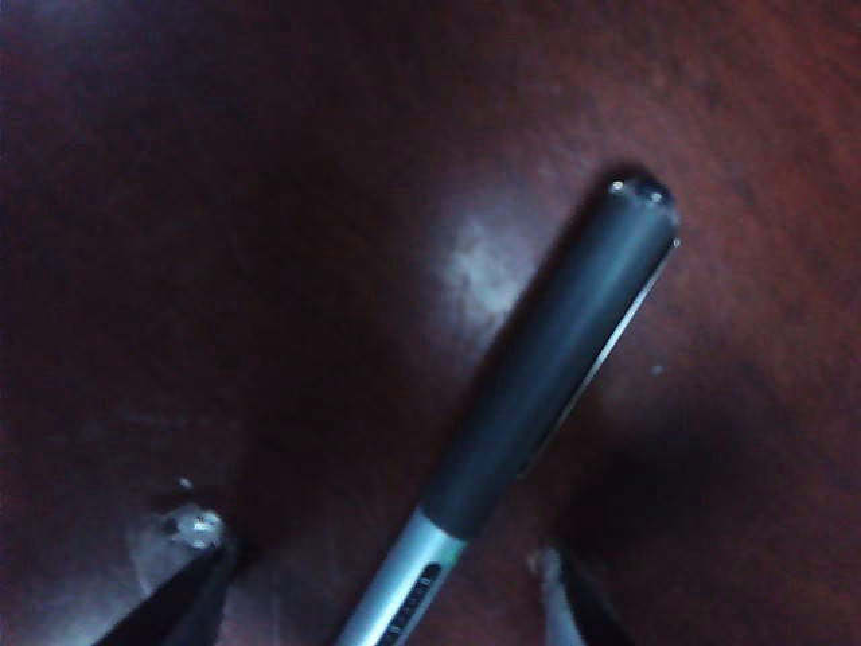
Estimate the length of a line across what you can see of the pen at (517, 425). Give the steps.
Physical span ≈ 1.4 cm
Opposite edges: (475, 398), (545, 443)
Span in pixels = sqrt((545 - 475)^2 + (443 - 398)^2) = 83 px
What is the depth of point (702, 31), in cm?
8.8
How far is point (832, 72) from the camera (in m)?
0.090
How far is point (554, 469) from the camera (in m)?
0.104
